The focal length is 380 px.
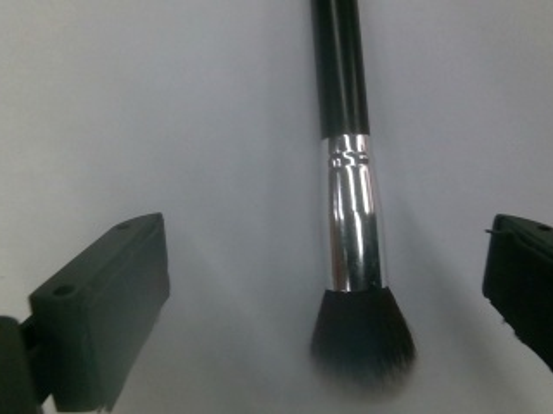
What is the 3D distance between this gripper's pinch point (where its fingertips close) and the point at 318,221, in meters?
0.025

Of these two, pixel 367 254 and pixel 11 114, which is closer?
pixel 367 254

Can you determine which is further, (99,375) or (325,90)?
(325,90)

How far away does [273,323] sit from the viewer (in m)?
0.139

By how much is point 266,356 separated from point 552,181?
12.1cm

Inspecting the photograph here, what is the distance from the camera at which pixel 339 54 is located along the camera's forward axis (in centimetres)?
12.2

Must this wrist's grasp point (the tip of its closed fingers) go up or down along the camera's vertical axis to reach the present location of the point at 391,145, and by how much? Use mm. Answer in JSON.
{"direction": "up", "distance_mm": 29}

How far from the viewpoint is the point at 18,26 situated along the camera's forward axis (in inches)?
5.80

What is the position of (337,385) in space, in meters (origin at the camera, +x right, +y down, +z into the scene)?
(0.023, 0.065, 0.136)

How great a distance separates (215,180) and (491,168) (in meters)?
0.100

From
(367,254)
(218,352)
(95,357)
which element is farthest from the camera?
(218,352)

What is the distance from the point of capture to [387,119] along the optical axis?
5.30 inches

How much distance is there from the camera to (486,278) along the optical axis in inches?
3.60

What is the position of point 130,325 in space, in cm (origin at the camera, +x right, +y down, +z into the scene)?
(-3.0, 2.4, 7.7)

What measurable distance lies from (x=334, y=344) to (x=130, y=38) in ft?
0.432

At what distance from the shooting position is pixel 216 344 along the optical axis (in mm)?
141

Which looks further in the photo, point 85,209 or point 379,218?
point 85,209

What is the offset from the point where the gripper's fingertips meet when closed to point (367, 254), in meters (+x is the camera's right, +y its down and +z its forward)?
(0.016, 0.009, 0.006)

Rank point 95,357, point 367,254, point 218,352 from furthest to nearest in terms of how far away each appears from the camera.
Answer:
point 218,352 → point 367,254 → point 95,357

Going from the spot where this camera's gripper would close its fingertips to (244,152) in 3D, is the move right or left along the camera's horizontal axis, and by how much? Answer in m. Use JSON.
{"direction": "left", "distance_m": 0.025}

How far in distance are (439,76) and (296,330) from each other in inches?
4.18

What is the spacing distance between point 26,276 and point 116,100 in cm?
7.6

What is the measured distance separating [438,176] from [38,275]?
15.5 cm

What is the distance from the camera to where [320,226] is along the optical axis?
136 mm

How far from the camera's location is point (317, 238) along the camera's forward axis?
0.137 meters

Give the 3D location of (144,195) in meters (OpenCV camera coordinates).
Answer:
(-0.050, -0.004, 0.143)

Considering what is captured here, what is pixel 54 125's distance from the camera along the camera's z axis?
0.480 ft
